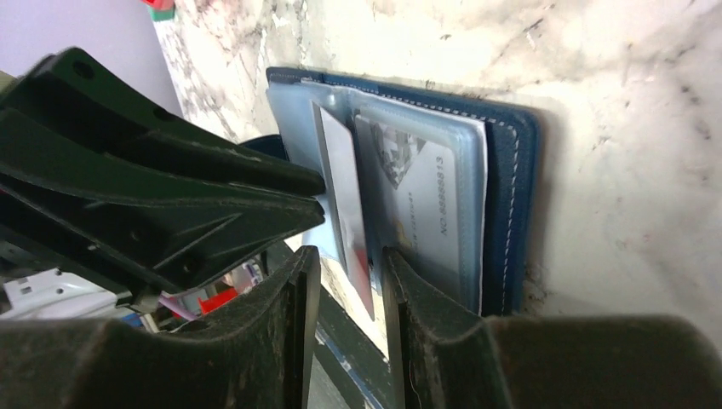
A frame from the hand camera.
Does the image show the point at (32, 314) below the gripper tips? yes
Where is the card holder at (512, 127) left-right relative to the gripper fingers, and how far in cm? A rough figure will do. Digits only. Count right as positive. 4
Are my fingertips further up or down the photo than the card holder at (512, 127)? down
